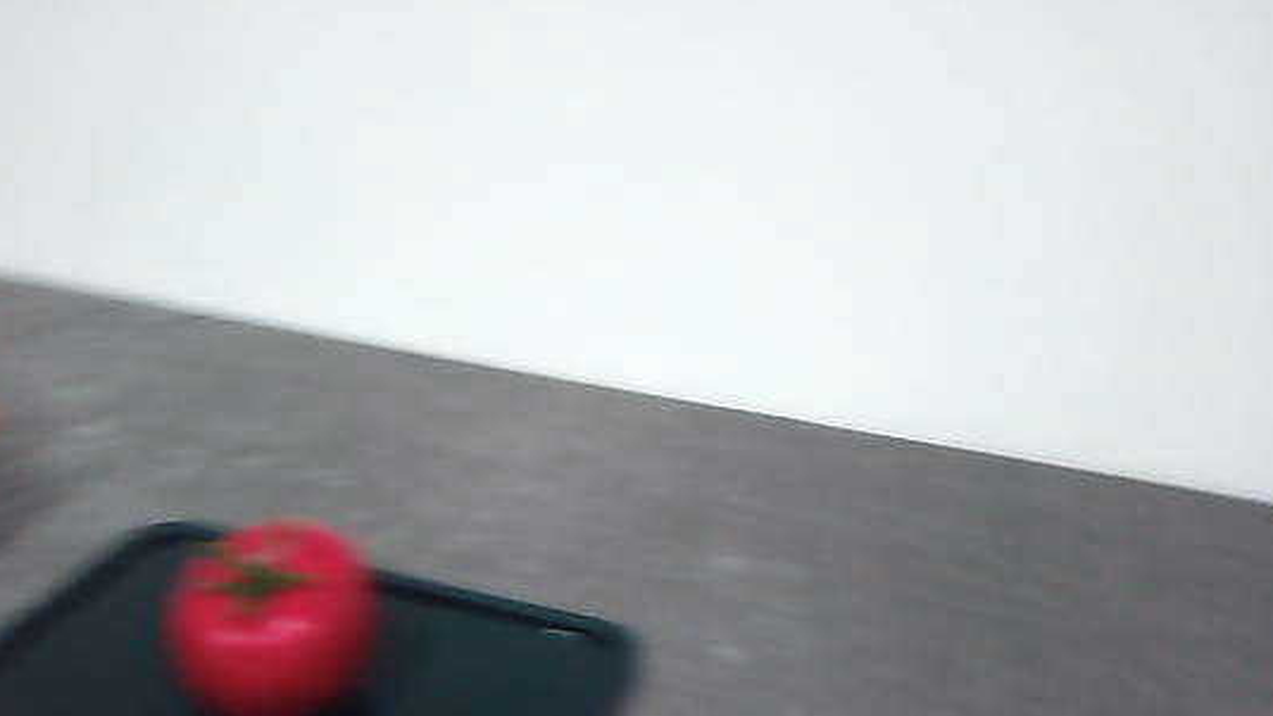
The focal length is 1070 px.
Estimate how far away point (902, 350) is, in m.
0.699
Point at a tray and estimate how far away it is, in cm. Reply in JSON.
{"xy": [67, 691], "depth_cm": 44.7}
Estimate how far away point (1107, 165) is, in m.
0.618
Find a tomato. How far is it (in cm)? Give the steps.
Position in the image: (270, 619)
Opposite edges: (165, 622), (374, 622)
Size in the image = 374 - 165 = 209 px
Real size ~ 8.0 cm
Distance = focal length * real size / size in the image = 1070 * 8.0 / 209 = 41.0 cm
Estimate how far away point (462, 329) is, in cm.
78.1
